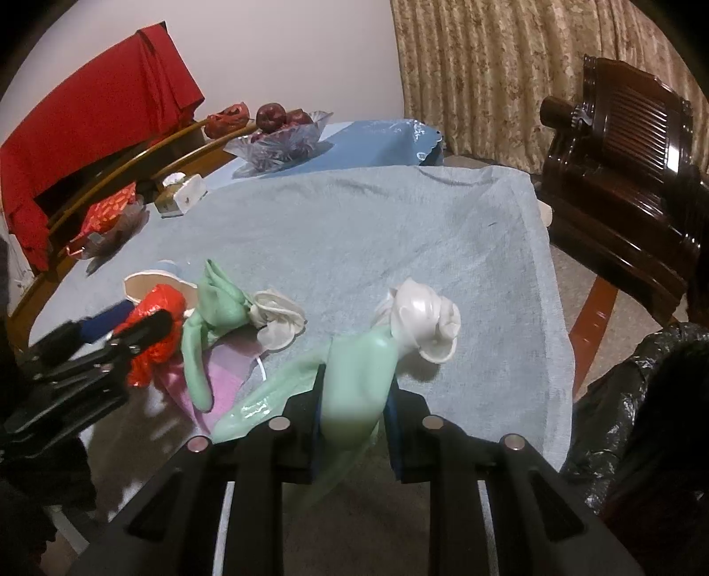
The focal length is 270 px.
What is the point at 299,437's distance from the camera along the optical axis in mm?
74

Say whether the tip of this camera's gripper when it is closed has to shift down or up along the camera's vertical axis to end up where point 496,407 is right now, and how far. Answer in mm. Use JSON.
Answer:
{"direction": "down", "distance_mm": 19}

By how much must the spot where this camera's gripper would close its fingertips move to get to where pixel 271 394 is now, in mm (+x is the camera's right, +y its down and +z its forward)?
(-38, 5, -15)

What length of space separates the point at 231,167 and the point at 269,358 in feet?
2.48

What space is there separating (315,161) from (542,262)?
501 millimetres

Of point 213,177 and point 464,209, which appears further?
point 213,177

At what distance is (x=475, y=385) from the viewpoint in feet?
0.46

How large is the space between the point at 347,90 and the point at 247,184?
1819mm

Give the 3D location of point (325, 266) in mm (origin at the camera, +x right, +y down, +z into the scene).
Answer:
(-25, -33, 244)

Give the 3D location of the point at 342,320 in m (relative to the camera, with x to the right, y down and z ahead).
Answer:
(-0.008, 0.013, 0.197)

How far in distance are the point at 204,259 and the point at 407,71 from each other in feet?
8.06

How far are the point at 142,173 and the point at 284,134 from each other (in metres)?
0.97

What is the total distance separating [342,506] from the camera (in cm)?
11.0

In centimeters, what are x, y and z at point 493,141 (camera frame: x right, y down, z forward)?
(103.7, -119.7, 157.8)

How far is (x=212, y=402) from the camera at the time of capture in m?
0.16

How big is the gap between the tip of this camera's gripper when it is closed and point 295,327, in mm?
80

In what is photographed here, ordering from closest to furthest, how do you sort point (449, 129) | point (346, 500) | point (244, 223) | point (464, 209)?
1. point (346, 500)
2. point (464, 209)
3. point (244, 223)
4. point (449, 129)

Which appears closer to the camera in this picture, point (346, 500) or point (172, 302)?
point (346, 500)

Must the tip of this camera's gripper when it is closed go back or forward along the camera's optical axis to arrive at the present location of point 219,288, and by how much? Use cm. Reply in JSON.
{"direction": "forward", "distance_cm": 2.8}

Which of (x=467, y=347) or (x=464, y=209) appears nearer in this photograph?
(x=467, y=347)

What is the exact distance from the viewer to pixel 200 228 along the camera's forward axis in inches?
15.29

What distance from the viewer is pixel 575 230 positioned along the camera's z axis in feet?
2.62

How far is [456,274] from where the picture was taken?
0.664 feet

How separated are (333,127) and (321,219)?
2.298 feet

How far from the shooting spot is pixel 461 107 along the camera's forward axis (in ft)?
5.18

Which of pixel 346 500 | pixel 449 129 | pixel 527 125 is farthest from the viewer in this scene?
pixel 449 129

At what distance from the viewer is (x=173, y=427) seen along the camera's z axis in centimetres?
15.3
